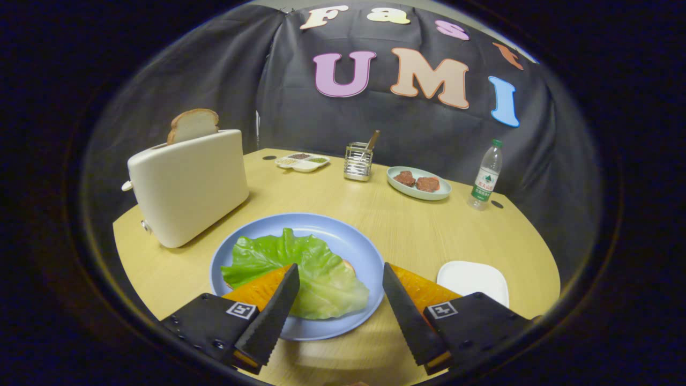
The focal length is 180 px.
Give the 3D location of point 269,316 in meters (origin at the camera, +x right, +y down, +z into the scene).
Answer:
(-0.043, 0.073, 0.068)

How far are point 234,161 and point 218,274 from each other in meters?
0.243

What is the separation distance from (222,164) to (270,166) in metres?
0.369

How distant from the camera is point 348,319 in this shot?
0.477 feet

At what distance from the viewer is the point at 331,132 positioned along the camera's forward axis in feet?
2.720

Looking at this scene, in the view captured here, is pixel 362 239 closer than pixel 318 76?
Yes

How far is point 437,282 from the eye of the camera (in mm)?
206

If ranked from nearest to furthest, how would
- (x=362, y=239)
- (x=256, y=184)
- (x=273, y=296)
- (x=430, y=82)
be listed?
(x=273, y=296) → (x=362, y=239) → (x=256, y=184) → (x=430, y=82)

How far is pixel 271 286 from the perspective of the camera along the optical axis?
0.103 metres

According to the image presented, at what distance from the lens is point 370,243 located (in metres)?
0.236

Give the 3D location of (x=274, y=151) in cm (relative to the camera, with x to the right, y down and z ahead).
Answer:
(-38.9, -29.4, 84.3)

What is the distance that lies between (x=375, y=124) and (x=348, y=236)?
0.691 meters

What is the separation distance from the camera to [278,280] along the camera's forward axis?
11.3 centimetres

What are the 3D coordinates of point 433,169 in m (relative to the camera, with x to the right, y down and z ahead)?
(0.409, -0.168, 0.758)

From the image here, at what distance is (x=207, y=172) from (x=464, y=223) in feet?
1.809

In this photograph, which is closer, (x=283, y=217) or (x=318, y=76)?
(x=283, y=217)

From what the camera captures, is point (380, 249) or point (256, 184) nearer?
point (380, 249)

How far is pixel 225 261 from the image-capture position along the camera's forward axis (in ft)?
0.612

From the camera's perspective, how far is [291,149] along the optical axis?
918 mm

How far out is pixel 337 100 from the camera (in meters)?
0.741

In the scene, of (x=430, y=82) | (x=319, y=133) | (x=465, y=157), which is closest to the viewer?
(x=430, y=82)

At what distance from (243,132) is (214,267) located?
885 mm

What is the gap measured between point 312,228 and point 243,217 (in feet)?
0.544
